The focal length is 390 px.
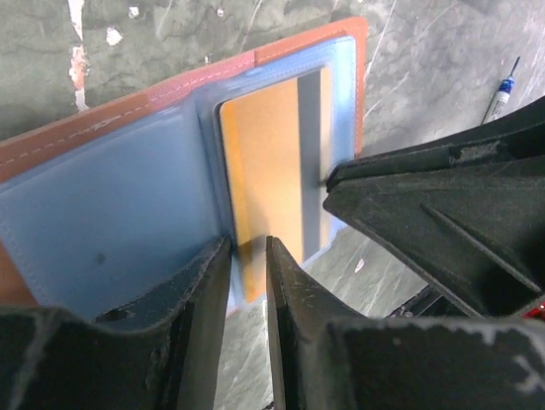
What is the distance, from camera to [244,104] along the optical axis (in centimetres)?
12.6

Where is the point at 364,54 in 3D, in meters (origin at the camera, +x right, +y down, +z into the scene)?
(0.042, -0.068, 0.176)

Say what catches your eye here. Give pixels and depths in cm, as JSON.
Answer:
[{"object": "orange-gold card", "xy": [262, 157], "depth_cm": 14.0}, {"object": "blue-white pen", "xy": [499, 98], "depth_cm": 33.1}]

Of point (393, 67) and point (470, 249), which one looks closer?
point (470, 249)

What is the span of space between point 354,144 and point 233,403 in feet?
0.482

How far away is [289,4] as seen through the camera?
0.137m

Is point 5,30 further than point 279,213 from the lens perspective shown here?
No

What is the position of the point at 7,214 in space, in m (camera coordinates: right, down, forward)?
(-0.064, 0.002, 0.092)

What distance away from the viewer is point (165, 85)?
0.112 meters

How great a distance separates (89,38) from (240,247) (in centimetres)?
8.7

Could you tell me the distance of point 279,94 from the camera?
135mm

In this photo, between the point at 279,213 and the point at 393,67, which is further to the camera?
the point at 393,67

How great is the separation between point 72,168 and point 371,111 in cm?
15.1

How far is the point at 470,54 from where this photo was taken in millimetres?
268

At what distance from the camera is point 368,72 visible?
0.187 m

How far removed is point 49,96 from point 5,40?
0.015m

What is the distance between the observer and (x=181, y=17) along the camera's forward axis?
4.32 inches

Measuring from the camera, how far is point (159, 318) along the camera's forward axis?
0.238 feet
